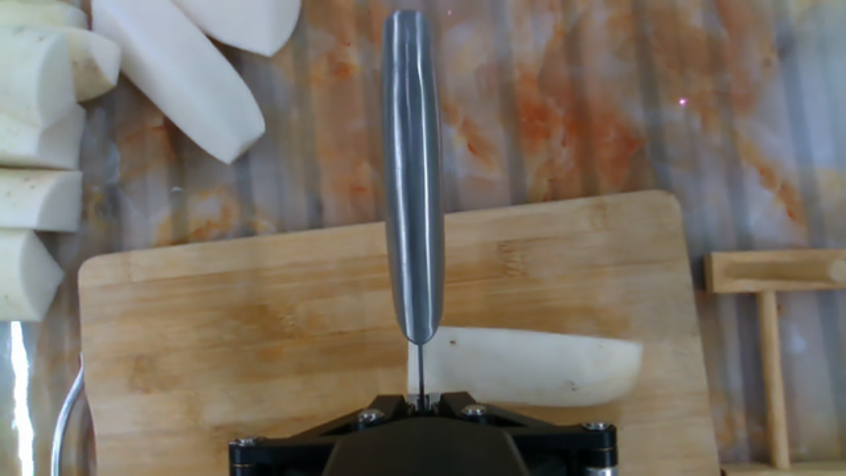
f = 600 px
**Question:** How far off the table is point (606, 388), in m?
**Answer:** 0.029 m

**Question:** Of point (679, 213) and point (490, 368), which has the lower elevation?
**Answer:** point (679, 213)

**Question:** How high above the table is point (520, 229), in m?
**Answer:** 0.016 m

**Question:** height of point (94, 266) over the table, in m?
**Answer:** 0.015 m

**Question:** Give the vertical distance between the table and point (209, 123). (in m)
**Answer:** 0.024 m

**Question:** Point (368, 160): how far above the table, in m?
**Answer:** 0.000 m

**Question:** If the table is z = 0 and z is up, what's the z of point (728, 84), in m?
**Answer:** 0.000 m

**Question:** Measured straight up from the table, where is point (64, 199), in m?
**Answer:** 0.015 m

